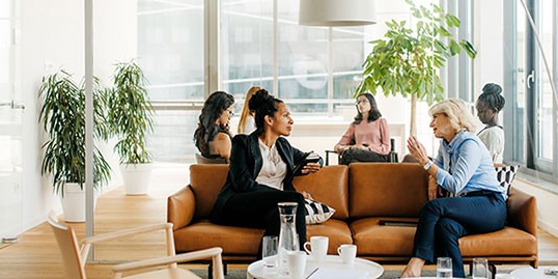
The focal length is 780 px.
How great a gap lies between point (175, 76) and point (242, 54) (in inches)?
20.2

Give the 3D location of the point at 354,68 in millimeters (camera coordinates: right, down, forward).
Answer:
(528, -495, 5460)

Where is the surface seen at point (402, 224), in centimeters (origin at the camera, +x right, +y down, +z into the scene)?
(75, 51, 467)

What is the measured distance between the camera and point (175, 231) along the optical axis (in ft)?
14.9

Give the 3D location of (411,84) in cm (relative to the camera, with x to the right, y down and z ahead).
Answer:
(92, -38, 540)

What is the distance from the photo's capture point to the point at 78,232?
6.51 m

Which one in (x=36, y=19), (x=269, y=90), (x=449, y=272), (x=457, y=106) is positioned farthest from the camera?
(x=36, y=19)

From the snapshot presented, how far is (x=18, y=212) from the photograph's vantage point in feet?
21.4

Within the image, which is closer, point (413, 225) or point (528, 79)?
point (413, 225)

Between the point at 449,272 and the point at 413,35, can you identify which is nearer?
the point at 449,272

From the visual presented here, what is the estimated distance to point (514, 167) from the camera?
4979 mm

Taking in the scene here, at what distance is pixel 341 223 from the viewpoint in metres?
4.82

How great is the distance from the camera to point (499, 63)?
5541 mm

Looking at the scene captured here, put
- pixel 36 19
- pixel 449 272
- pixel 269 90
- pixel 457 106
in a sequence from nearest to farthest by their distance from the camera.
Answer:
pixel 449 272 → pixel 457 106 → pixel 269 90 → pixel 36 19

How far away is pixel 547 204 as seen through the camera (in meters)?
5.68

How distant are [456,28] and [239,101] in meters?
1.62

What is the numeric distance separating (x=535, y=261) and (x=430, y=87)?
150cm

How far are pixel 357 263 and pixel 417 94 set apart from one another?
75.8 inches

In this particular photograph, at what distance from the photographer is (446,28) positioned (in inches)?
213

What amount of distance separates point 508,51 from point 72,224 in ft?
13.0

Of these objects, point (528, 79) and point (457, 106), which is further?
point (528, 79)

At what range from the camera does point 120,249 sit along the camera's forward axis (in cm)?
581

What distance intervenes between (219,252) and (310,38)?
8.62 ft
